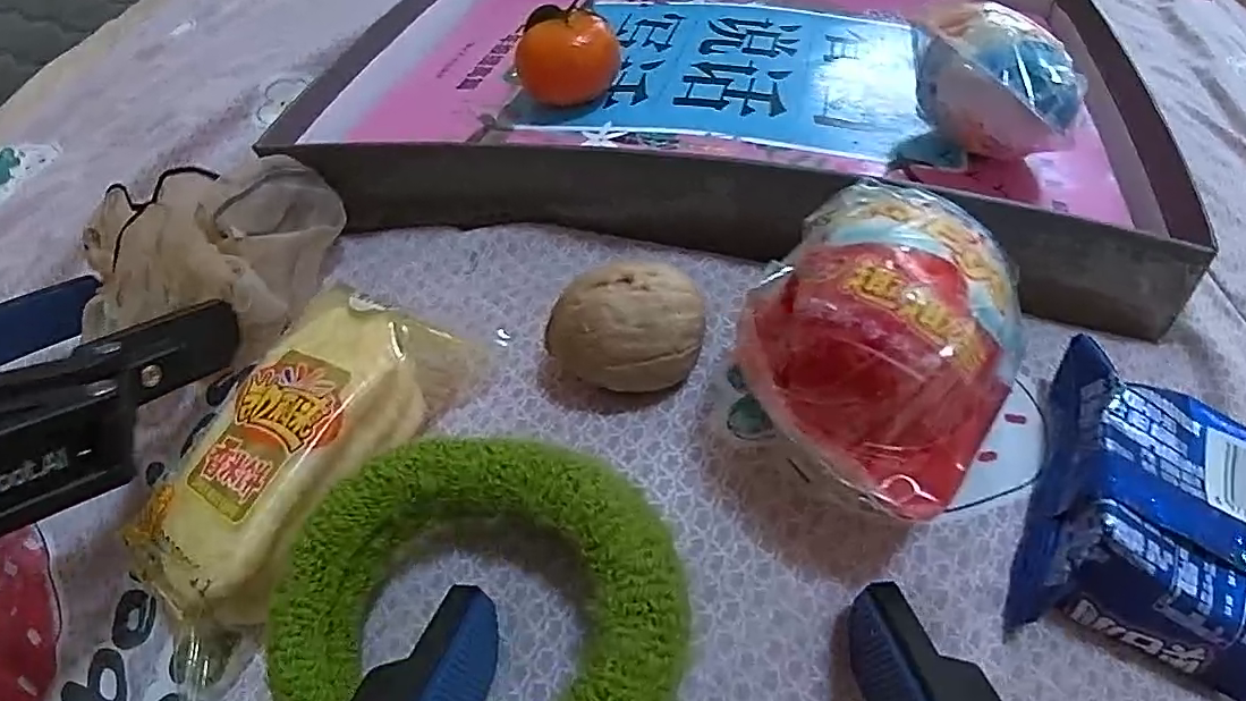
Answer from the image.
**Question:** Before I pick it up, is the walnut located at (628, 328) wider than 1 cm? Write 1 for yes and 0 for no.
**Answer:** 1

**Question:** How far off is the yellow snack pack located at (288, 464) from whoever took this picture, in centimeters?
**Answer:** 12.3

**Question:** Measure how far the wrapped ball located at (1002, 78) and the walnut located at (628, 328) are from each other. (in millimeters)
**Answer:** 132

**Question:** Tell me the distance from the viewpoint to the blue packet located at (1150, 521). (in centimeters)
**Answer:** 10.8

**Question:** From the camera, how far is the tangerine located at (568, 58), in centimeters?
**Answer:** 21.6

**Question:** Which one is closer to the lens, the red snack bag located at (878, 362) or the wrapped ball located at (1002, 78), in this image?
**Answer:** red snack bag

